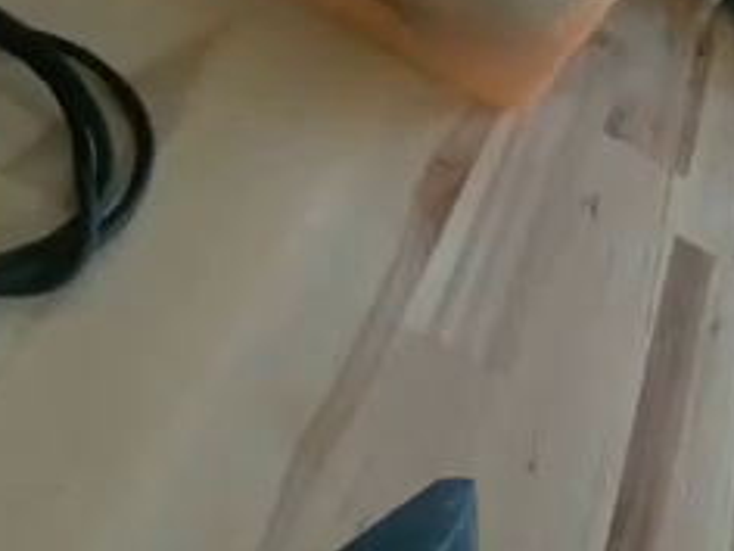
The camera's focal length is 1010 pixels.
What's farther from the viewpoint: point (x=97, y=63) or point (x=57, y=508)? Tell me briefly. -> Point (x=97, y=63) is deeper.
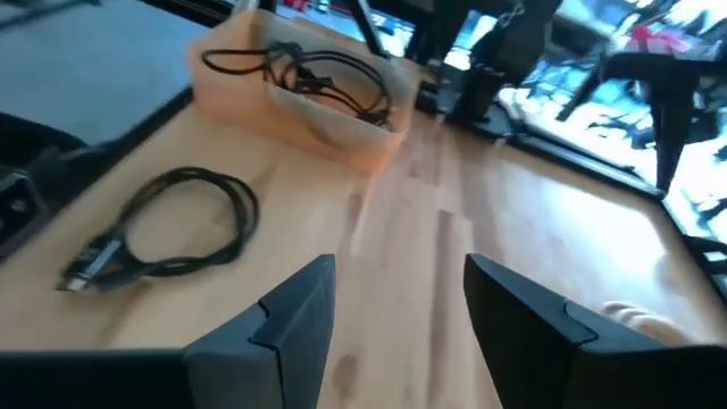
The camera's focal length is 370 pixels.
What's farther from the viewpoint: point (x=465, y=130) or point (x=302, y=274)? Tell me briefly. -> Point (x=465, y=130) is deeper.
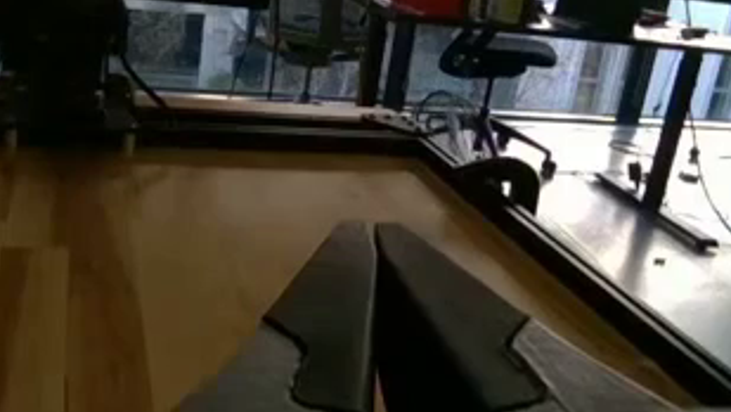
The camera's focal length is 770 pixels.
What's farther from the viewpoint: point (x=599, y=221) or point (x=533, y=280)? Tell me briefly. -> Point (x=599, y=221) is deeper.
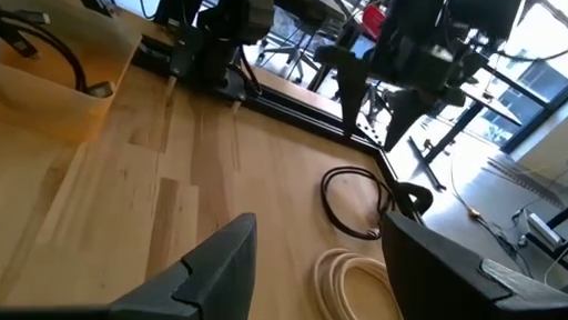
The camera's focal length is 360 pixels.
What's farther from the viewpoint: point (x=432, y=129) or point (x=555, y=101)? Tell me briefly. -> Point (x=555, y=101) is deeper.
